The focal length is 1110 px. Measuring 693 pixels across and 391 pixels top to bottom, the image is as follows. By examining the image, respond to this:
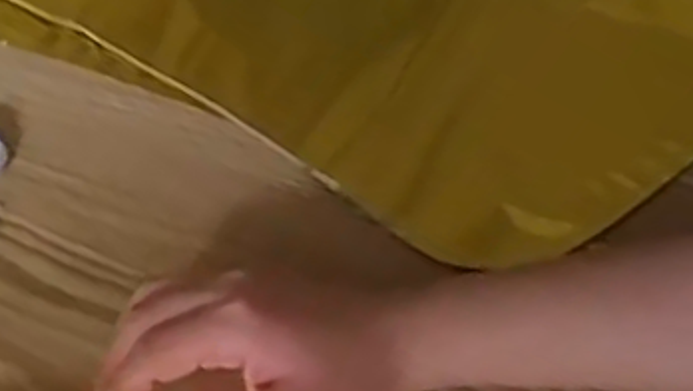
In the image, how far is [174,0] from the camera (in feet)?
1.717

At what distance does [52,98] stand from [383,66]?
0.155m

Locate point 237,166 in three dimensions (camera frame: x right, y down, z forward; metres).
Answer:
(-0.049, -0.013, 0.499)

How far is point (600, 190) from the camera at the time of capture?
52.1cm

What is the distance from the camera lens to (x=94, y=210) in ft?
1.597

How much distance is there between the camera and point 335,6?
527mm

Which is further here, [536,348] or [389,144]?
[389,144]

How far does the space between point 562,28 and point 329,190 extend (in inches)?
5.56

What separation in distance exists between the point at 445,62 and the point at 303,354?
185 millimetres

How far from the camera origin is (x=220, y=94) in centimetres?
51.2

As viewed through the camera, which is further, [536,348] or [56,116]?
[56,116]

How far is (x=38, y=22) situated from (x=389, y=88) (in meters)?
0.170

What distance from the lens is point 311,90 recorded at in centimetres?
51.7

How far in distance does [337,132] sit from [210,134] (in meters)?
0.059

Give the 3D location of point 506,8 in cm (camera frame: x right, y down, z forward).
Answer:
(7.6, -8.9, 53.9)

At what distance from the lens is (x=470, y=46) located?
1.746 ft

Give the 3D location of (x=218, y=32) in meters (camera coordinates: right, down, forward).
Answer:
(-0.060, -0.076, 0.517)

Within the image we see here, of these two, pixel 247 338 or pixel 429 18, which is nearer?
pixel 247 338

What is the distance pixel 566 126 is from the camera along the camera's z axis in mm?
527

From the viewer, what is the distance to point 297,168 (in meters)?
0.499

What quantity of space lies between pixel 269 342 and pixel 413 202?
137 millimetres
